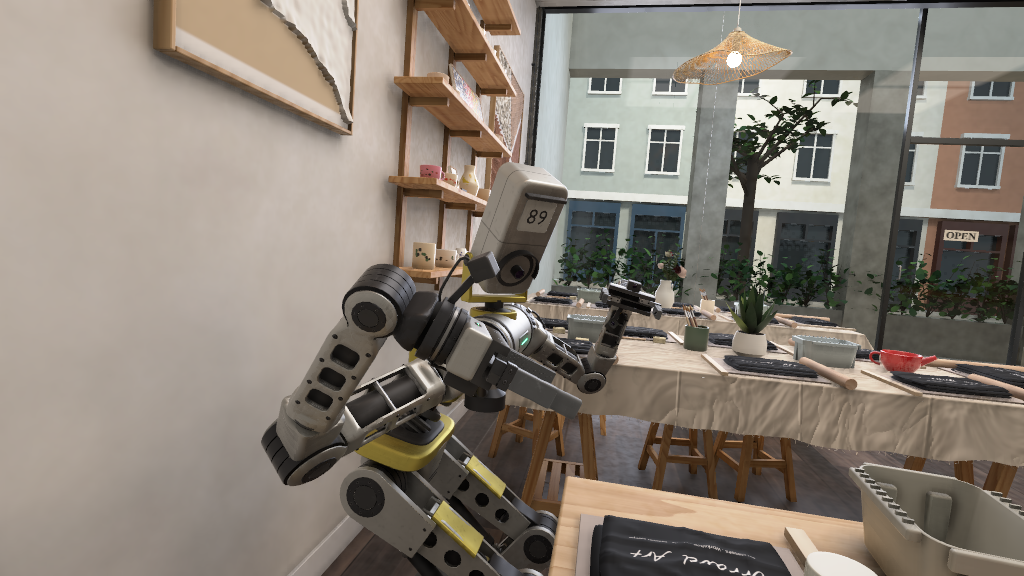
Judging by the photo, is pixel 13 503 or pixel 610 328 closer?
pixel 13 503

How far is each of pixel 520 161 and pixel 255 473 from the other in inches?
142.36

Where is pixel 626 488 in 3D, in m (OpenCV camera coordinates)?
(0.166, 0.291, 0.707)

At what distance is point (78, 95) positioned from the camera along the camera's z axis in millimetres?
753

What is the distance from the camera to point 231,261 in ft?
3.584

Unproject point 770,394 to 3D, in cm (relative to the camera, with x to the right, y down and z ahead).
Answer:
(82.0, 33.8, 154.5)

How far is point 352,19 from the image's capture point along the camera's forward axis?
4.633ft

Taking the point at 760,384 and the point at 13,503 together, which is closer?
the point at 13,503

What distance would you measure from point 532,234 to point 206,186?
26.81 inches

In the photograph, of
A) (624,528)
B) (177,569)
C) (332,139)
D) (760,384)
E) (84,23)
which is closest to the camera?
(624,528)

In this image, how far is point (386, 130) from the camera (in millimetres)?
1774

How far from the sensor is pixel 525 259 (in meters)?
1.000

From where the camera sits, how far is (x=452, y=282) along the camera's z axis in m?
2.716

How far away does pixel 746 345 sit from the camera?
187.7cm

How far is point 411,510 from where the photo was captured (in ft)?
3.134

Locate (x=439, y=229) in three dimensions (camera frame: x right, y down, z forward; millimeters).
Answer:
(-357, -288, 2402)

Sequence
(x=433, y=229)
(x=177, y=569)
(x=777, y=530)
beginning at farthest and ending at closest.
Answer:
(x=433, y=229) → (x=177, y=569) → (x=777, y=530)

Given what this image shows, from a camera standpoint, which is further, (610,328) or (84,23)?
(610,328)

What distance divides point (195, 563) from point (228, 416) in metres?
0.314

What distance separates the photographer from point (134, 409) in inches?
35.11

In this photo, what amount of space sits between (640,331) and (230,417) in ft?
5.286

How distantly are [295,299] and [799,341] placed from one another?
1.786 metres

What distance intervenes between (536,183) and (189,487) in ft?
3.159
